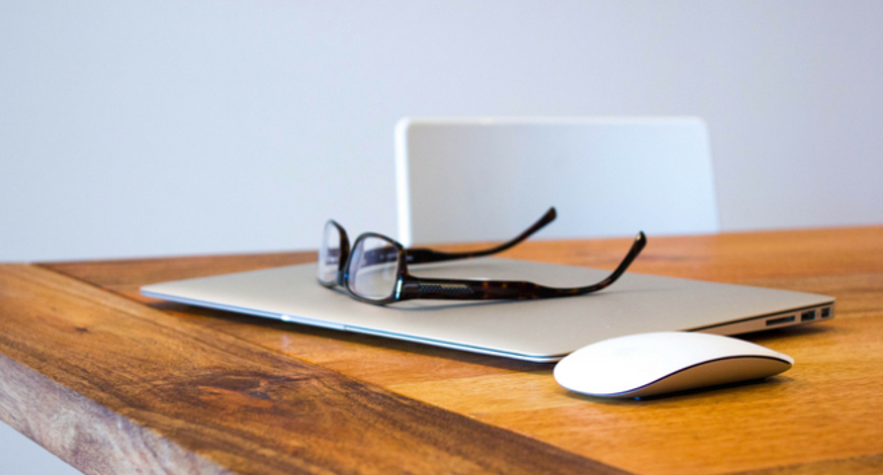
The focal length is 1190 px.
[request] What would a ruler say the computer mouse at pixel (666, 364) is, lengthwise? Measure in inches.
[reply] around 3.9 inches
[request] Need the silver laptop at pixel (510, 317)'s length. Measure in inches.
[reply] around 14.0 inches
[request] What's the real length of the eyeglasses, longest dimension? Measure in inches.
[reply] around 6.4 inches
